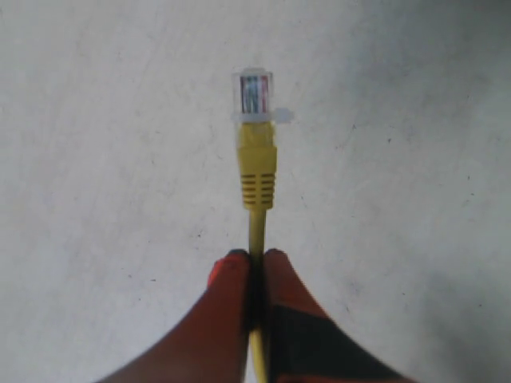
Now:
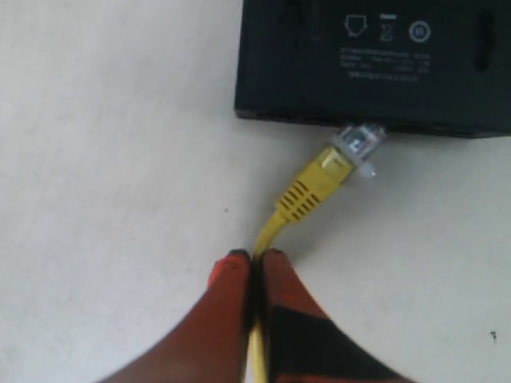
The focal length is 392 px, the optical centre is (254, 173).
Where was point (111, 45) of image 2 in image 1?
out of view
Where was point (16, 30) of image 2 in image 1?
out of view
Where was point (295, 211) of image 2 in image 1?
moved
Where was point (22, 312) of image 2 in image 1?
[265, 31]
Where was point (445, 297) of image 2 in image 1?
out of view
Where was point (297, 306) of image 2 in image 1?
on the gripper
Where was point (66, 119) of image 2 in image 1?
out of view
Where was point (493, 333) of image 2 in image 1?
out of view
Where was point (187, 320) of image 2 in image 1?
on the gripper
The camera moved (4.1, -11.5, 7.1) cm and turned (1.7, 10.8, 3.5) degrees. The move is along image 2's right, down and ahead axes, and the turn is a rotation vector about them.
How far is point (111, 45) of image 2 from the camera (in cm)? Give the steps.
Match in image 1: out of view, so can't triangulate
Depth: about 13.4 cm
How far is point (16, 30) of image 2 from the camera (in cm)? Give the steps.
Match in image 1: out of view, so can't triangulate
Depth: about 13.3 cm
